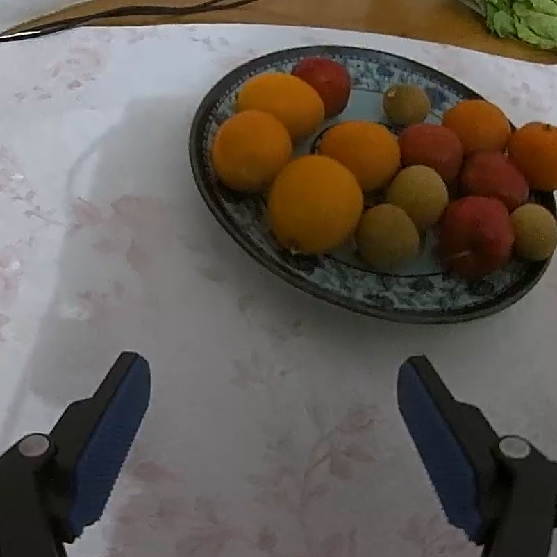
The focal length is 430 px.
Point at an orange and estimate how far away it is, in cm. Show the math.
Location: (314, 205)
Opposite edges: (315, 155), (315, 253)
Apparent span = 253 - 155 = 98 px
Real span ≈ 3.4 cm
Depth = focal length · real span / apparent span = 430 · 3.4 / 98 = 14.9 cm
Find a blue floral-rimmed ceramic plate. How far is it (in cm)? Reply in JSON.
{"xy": [421, 293], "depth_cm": 15.0}
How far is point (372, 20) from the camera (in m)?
0.31
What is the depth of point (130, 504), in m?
0.11
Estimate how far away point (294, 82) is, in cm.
17.5
